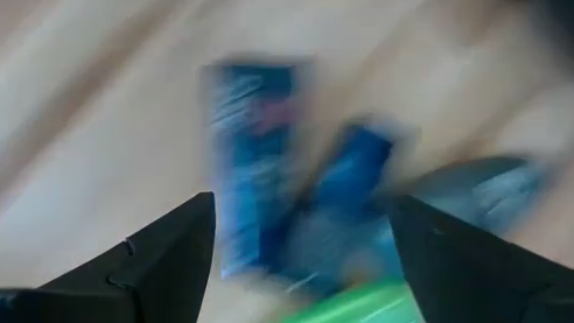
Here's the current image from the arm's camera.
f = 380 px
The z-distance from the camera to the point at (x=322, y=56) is nineteen centimetres.
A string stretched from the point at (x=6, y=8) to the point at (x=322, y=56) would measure fifteen centimetres.
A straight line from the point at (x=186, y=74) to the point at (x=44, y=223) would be ten centimetres long.
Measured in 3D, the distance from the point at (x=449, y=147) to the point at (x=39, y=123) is twenty-one centimetres.
